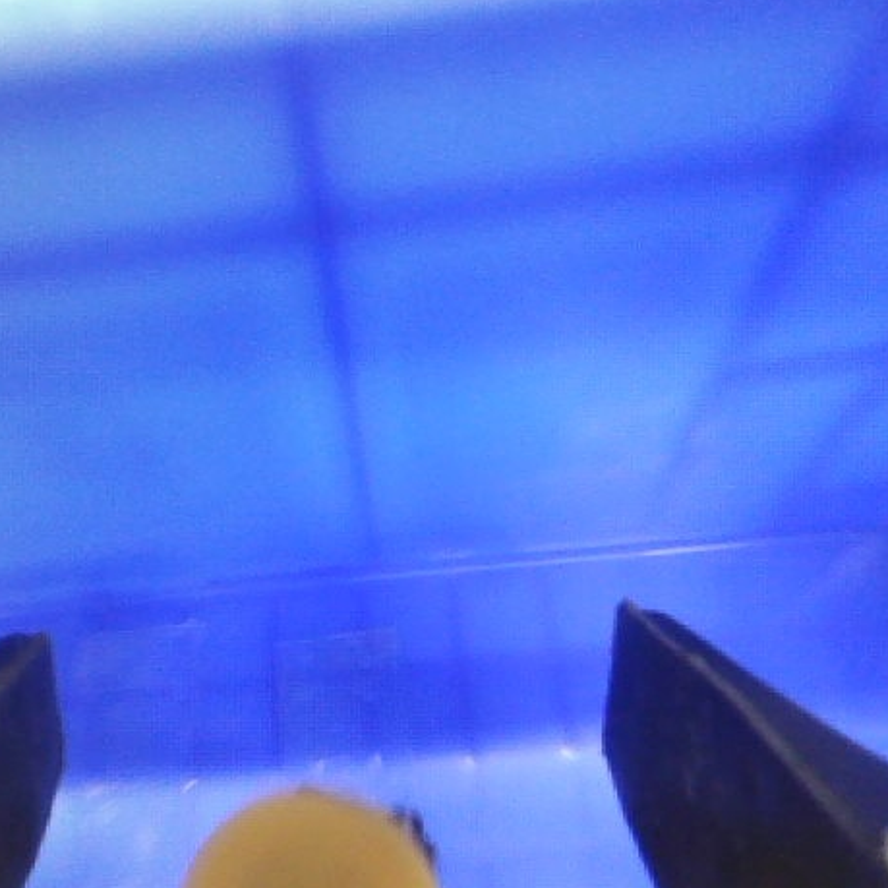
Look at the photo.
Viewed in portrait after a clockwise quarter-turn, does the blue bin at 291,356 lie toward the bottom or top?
Top
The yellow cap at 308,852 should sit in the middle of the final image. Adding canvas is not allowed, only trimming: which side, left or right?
Right
